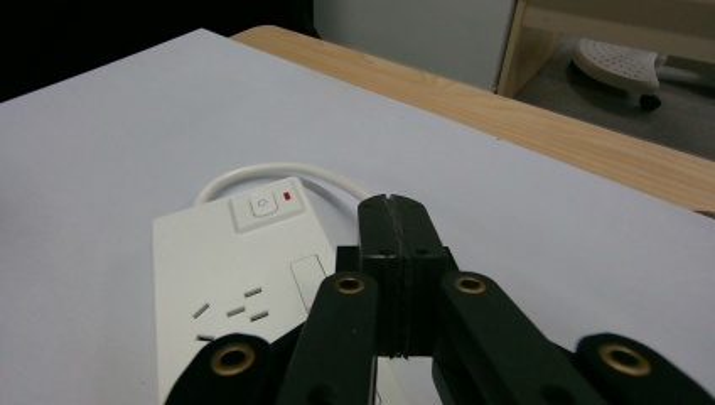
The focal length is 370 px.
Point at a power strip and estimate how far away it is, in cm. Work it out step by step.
Pixel: (245, 252)
Edge pixels: (155, 312), (323, 231)
Apparent span = sqrt((323 - 155)^2 + (312 - 231)^2) = 187 px
Physical span: about 8.4 cm
Distance from the camera = focal length * physical span / apparent span = 370 * 8.4 / 187 = 16.6 cm
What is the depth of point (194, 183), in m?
0.26
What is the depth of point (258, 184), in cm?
25.2
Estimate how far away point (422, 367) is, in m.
0.16
